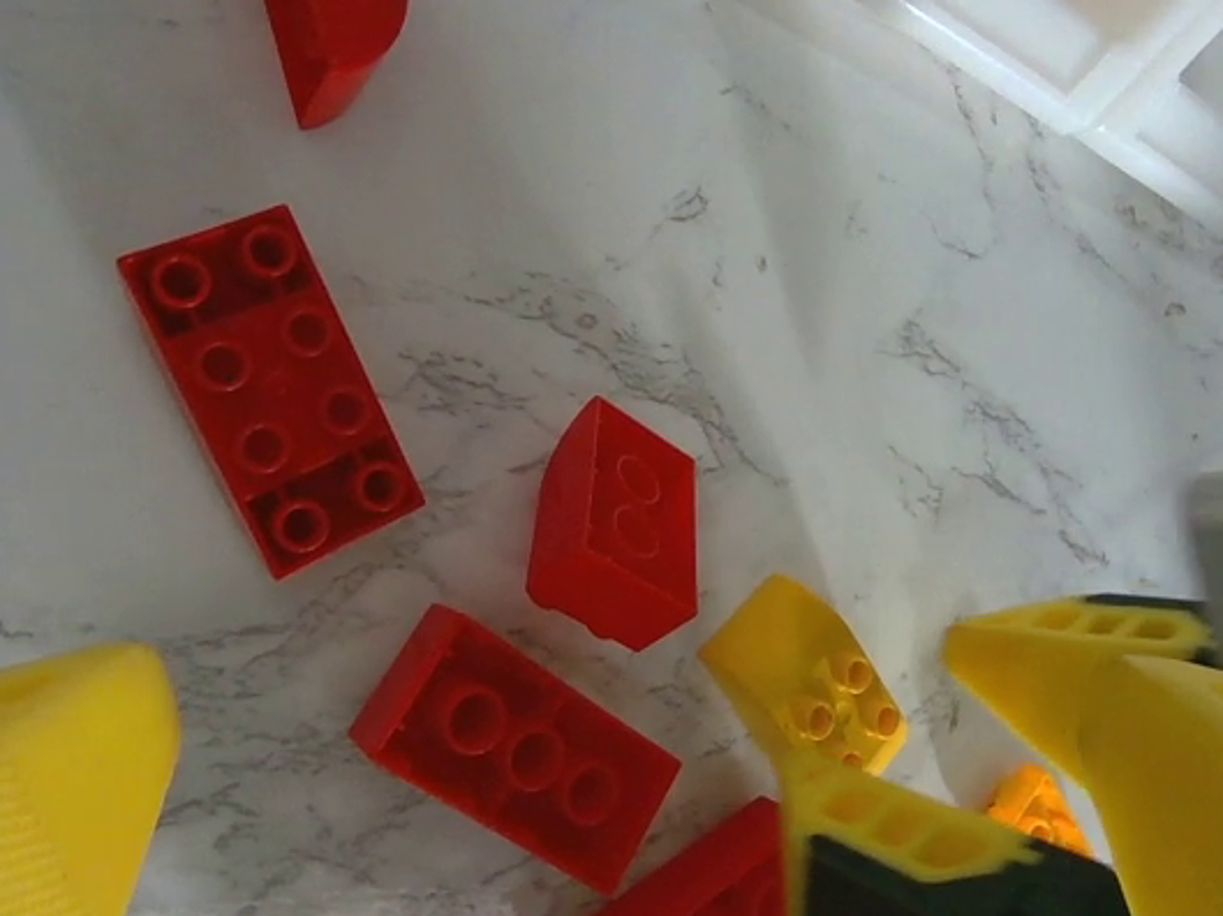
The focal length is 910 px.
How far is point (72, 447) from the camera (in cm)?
16.7
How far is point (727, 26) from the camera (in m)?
0.248
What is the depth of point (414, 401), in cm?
19.9
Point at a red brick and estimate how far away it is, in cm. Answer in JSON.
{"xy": [500, 743], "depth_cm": 18.4}
